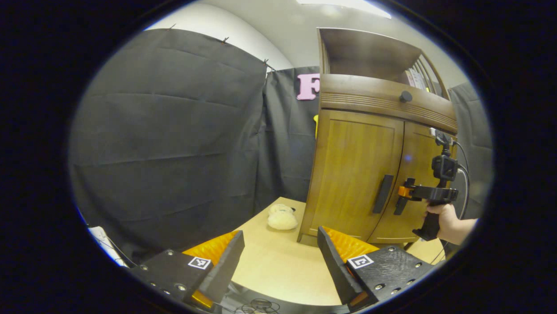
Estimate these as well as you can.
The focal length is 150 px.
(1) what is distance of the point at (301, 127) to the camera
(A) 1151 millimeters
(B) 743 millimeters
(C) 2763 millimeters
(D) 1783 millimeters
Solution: (A)
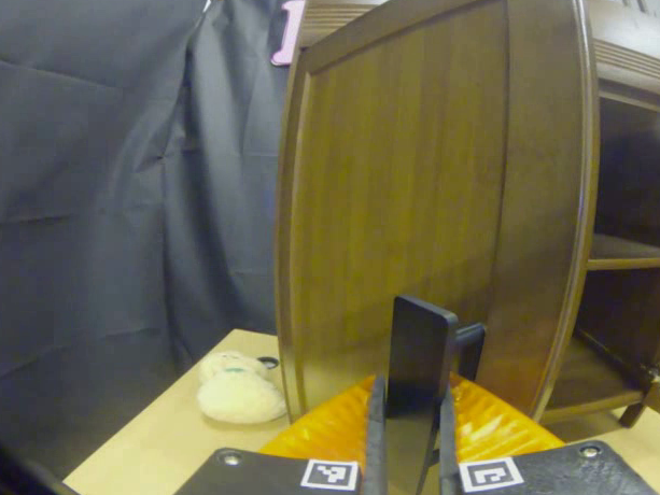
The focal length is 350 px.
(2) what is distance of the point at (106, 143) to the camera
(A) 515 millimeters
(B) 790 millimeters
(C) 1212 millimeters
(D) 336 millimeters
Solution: (B)
